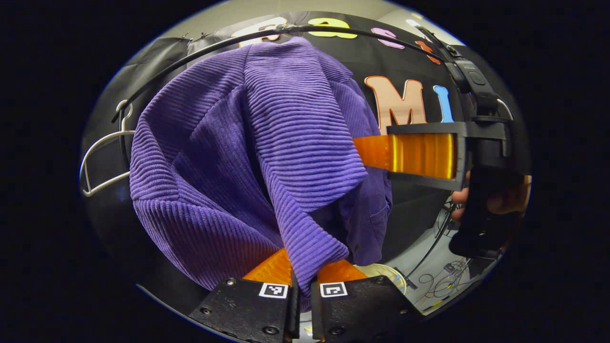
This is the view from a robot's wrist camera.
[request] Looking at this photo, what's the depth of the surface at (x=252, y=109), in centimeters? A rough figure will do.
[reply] Around 8 cm.
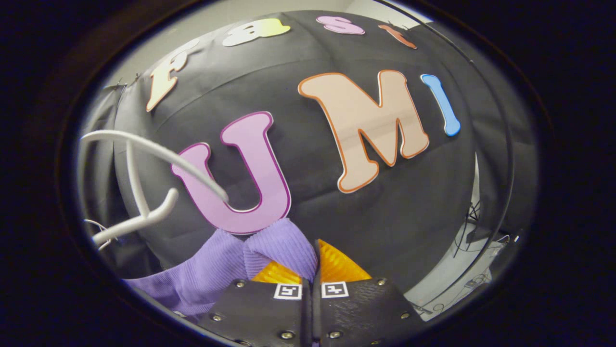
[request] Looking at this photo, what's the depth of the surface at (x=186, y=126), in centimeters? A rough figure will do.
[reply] Around 27 cm.
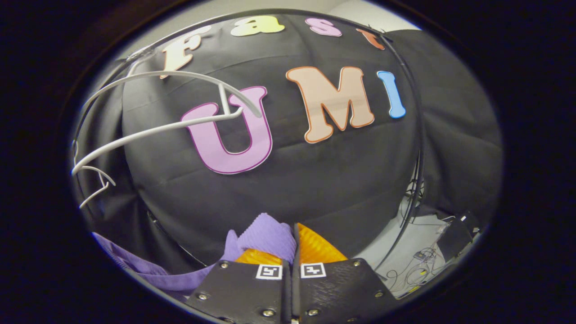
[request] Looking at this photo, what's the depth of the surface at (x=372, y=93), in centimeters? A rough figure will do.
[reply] Around 48 cm.
